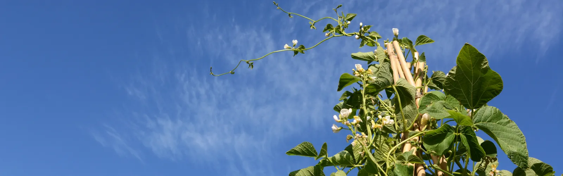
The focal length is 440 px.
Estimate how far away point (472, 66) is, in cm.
71.4
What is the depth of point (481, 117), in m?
0.76
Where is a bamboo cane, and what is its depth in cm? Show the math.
Location: (403, 63)
Endpoints: (394, 41), (412, 85)
Size in the image = sqrt((412 - 394)^2 + (85 - 41)^2) = 48 px
True size: about 11.8 cm
Depth = focal length * true size / size in the image = 440 * 11.8 / 48 = 108.2 cm
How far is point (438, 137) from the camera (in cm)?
79.8
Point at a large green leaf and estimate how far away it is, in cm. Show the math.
Location: (472, 79)
Endpoints: (463, 45), (480, 106)
Size in the image = sqrt((480 - 463)^2 + (106 - 45)^2) = 63 px
True size: about 10.6 cm
Depth = focal length * true size / size in the image = 440 * 10.6 / 63 = 74.0 cm
